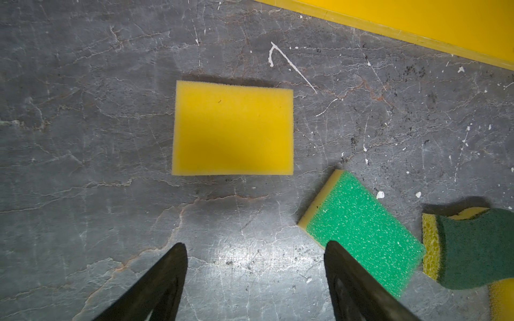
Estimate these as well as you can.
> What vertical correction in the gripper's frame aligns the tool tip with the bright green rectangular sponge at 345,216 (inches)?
down: 1.5 in
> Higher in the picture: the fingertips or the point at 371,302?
the fingertips
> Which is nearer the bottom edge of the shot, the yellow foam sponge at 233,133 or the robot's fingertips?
the robot's fingertips
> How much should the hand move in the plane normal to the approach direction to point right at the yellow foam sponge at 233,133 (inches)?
left: 0.7 in and up: 1.4 in
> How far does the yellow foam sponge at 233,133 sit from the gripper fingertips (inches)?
roughly 3.4 in
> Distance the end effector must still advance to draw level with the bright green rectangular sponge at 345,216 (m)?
roughly 0.064 m
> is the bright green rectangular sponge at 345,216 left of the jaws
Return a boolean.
false
